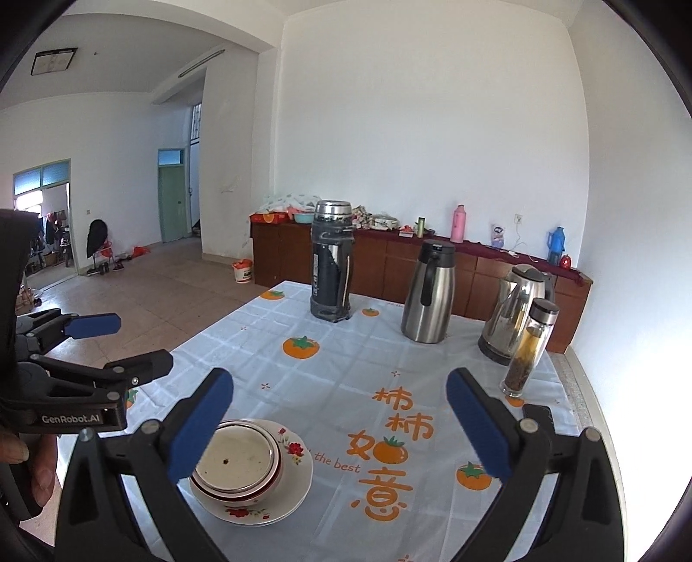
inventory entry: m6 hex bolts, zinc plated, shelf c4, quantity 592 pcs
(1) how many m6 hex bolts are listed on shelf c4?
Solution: 592 pcs
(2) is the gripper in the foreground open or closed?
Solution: it's open, with its two blue-padded jaws spread wide apart.
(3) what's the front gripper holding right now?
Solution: nothing, it's empty
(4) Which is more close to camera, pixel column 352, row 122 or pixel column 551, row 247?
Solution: Pixel column 551, row 247.
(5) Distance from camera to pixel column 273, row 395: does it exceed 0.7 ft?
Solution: Yes.
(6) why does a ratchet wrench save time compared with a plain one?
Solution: it lets you swing the handle back without taking the tool off the bolt.
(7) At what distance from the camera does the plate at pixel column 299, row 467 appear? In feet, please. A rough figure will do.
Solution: 1 ft.
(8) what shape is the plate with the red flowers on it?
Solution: round
